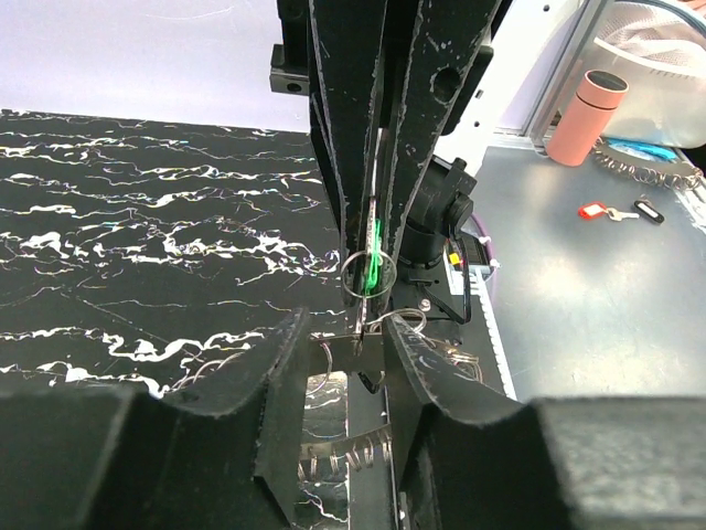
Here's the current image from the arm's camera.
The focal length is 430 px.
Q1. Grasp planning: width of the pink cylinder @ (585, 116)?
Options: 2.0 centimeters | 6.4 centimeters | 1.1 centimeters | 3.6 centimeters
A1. 6.4 centimeters

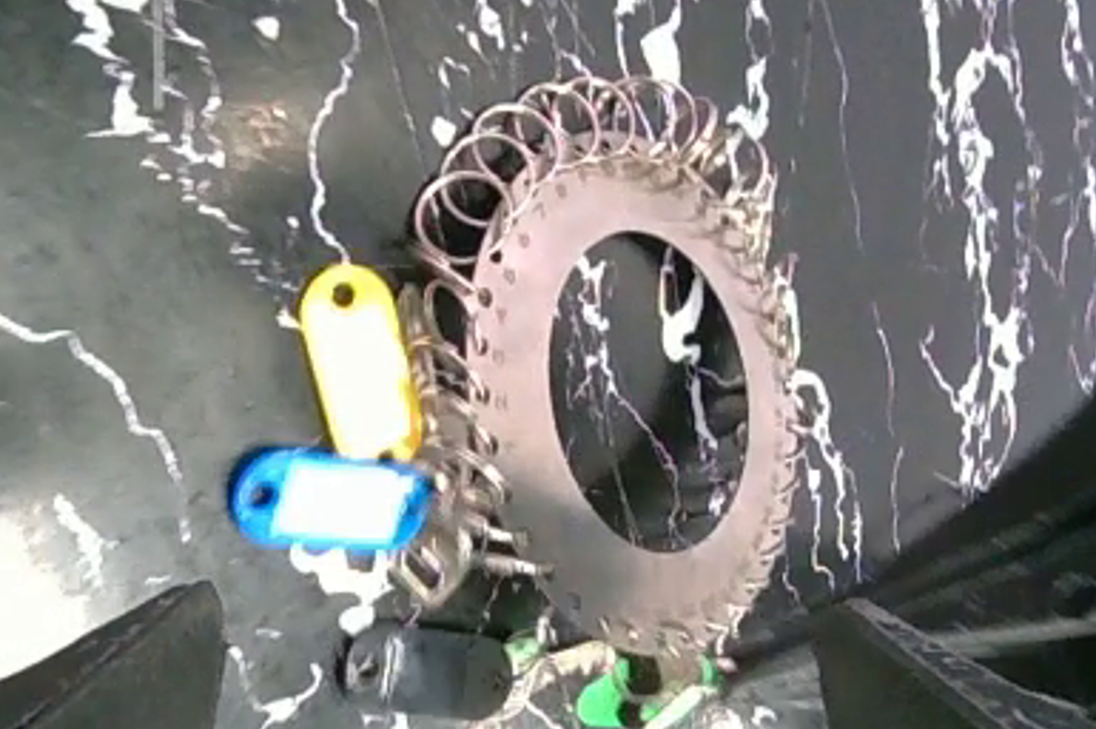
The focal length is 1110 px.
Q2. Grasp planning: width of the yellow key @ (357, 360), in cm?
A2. 2.2 centimeters

